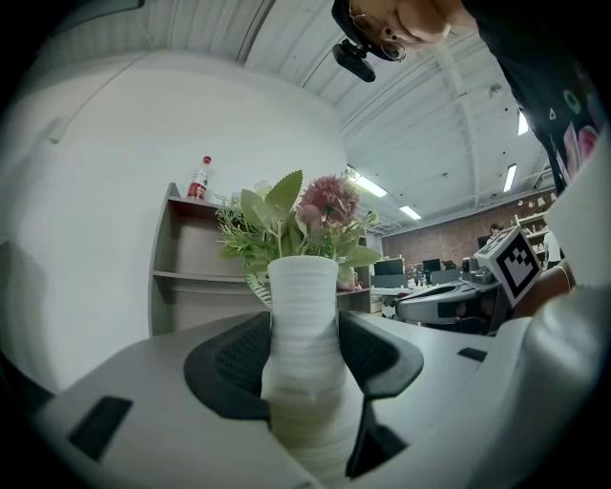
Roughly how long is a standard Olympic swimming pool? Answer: An Olympic swimming pool is 50 metres long.
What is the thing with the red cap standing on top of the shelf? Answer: A bottle with a red label
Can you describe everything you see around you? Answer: A white ribbed vase holding flowers and green leaves stands between your black gripper fingers on a grey surface. Behind it is a grey shelf against a white wall with a red-capped bottle on top, and an office area with desks and monitors extends to the right. A person in a dark patterned top with a device on their head leans in from the upper right.
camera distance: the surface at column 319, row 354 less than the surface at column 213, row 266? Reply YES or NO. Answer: YES.
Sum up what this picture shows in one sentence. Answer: A gripper is positioned around a white vase of flowers in an office, with a person leaning in from above.
